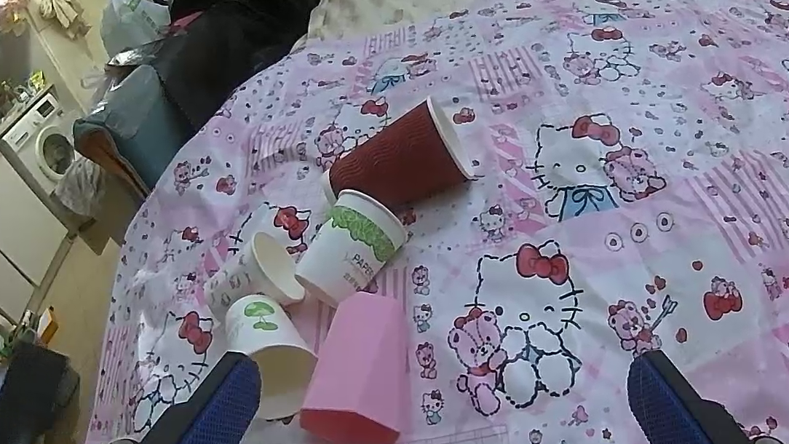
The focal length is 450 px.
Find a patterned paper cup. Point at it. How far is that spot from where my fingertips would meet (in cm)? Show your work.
Where the fingertips would meet: at (446, 351), depth: about 12.9 cm
Patterned paper cup: at (362, 234), depth: about 35.3 cm
Ahead = object depth - fingertip depth = 35.3 - 12.9 = 22.4 cm
Right of the fingertips: about -6.5 cm
Down from the fingertips: about -3.1 cm
Distance = sqrt(ahead^2 + right^2 + down^2) = sqrt(22.4^2 + (-6.5)^2 + (-3.1)^2) = 23.5 cm
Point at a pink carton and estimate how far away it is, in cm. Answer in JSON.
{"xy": [358, 392], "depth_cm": 24.9}
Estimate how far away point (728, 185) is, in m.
0.31
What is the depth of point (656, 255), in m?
0.31
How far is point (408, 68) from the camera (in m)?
0.64
